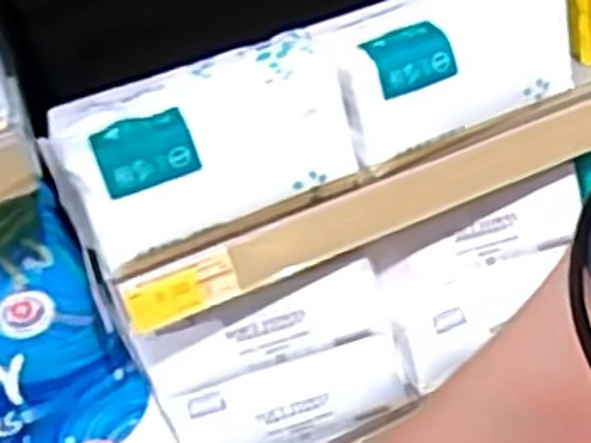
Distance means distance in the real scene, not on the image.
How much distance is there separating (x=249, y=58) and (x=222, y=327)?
0.746 ft

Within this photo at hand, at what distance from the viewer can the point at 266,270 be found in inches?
30.16

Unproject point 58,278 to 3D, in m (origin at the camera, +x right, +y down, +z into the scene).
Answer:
(-0.175, 0.042, 0.790)

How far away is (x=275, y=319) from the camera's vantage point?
2.732ft

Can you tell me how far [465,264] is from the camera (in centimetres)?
88.5

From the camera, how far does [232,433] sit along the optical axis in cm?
89.7

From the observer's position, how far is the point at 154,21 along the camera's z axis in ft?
3.50

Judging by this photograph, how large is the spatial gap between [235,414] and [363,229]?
8.92 inches

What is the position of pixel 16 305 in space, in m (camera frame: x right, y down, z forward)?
(-0.205, 0.062, 0.789)

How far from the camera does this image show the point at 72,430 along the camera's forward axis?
2.836ft

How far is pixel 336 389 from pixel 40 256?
0.28 metres

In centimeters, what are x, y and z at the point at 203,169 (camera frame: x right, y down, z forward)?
(-6.3, -3.8, 71.5)

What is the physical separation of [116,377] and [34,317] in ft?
0.32

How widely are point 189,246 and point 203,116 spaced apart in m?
0.10

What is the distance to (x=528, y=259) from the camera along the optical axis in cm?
89.0

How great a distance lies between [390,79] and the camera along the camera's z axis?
72.6 cm

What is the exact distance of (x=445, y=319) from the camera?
886mm

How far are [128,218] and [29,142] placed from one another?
0.273 ft
